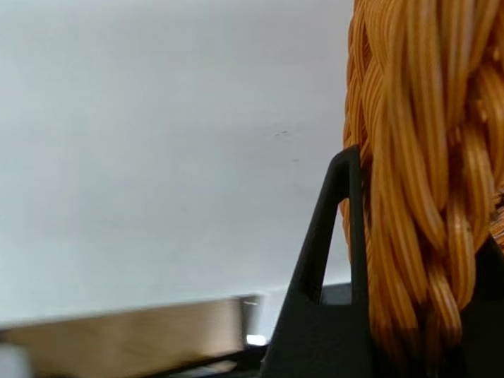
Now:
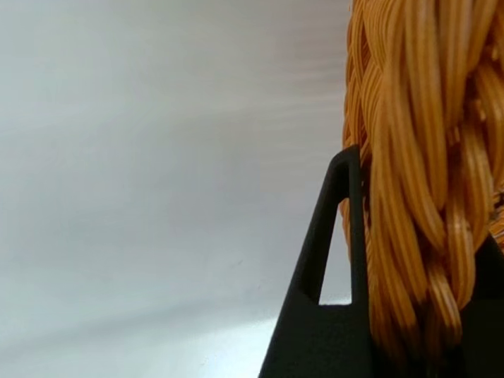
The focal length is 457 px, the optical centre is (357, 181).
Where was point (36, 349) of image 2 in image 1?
[120, 185]
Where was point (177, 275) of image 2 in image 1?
[246, 134]
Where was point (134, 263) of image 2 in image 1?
[213, 116]
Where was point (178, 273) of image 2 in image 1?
[246, 133]
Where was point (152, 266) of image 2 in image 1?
[227, 121]
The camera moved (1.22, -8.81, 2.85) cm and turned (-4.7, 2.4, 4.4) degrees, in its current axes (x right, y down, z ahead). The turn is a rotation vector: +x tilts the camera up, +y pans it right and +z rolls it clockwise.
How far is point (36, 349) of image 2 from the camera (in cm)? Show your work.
Match in image 1: (120, 185)
Lens distortion: small
With the camera's turn undone = (120, 185) rotated by (4.7, -2.4, -4.4) degrees = (94, 167)
Parallax in y = 167 - 349 = -182 px
Pixels from centre = 167 - 181 = -14 px
Depth = (focal length * move down - pixels from centre * move ahead) / parallax = (457 * (-8.81) - (-14) * 2.85) / (-182) = (-4026.17 - (-39.9)) / (-182) = -3986.27 / (-182) = 21.9 cm
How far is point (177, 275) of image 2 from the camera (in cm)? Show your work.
Match in image 1: (246, 134)
Lens distortion: small
With the camera's turn undone = (246, 134) rotated by (4.7, -2.4, -4.4) degrees = (219, 105)
Parallax in y = 105 - 275 = -170 px
Pixels from centre = 105 - 181 = -76 px
Depth = (focal length * move down - pixels from centre * move ahead) / parallax = (457 * (-8.81) - (-76) * 2.85) / (-170) = (-4026.17 - (-216.6)) / (-170) = -3809.57 / (-170) = 22.4 cm
